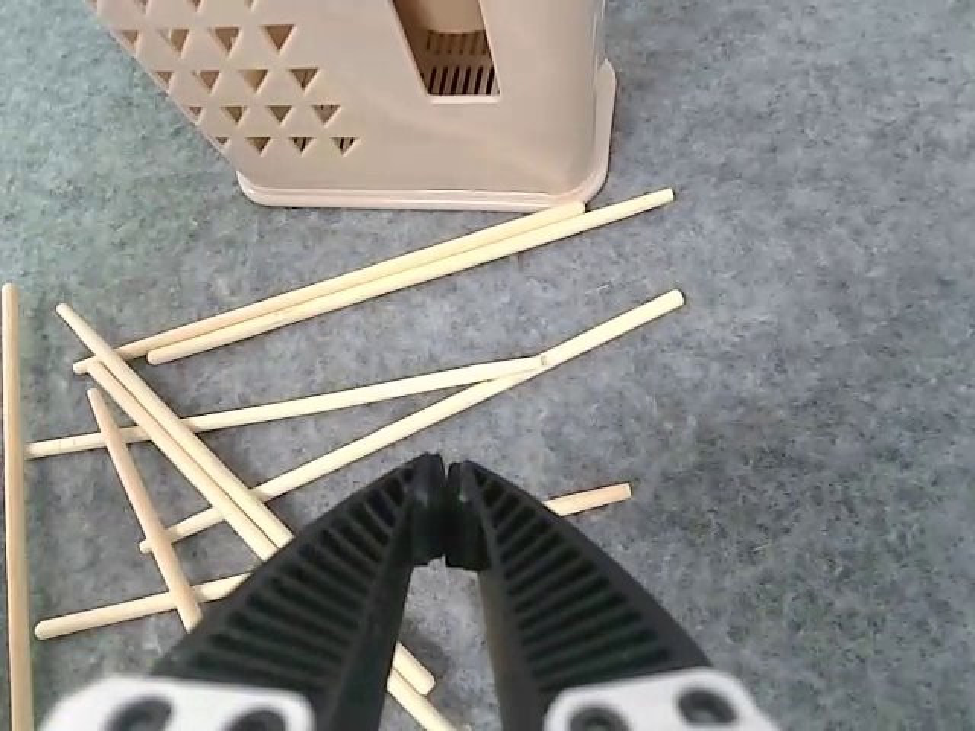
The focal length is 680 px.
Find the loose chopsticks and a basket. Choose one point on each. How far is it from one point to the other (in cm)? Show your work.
Loose chopsticks: pixel (366, 396), depth ≈ 23.0 cm
Basket: pixel (381, 122), depth ≈ 21.2 cm
Gap in the image plane ≈ 8.6 cm
Depth gap = 23.0 - 21.2 = 1.8 cm
Straight-line distance = √(gap in the image plane² + depth gap²) = √(8.6² + 1.8²) = 8.8 cm
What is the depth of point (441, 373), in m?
0.228
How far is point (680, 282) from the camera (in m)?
0.228
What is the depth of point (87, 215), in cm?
28.2
